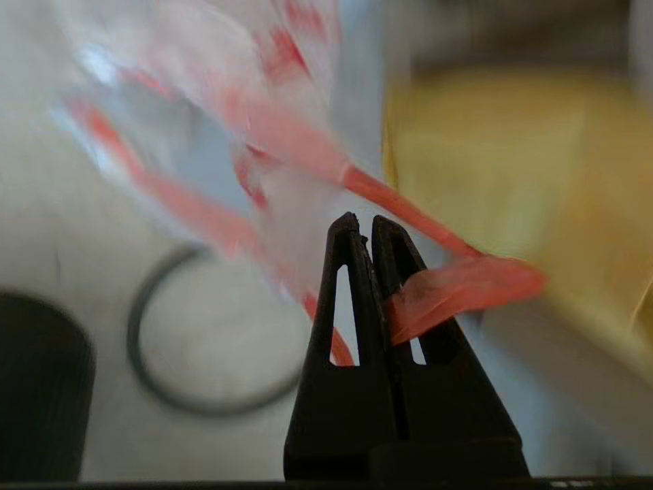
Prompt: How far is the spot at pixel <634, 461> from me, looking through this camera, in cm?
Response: 37.3 centimetres or so.

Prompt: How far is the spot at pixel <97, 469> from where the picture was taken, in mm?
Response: I'd estimate 572 millimetres.

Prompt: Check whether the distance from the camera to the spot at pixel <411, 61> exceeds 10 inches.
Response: Yes.

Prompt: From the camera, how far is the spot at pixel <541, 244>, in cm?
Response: Estimated at 41.1 centimetres.

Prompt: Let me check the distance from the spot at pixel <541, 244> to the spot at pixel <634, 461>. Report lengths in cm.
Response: Estimated: 20.2 centimetres.

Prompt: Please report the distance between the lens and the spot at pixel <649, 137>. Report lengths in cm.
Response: Maybe 24.2 centimetres.

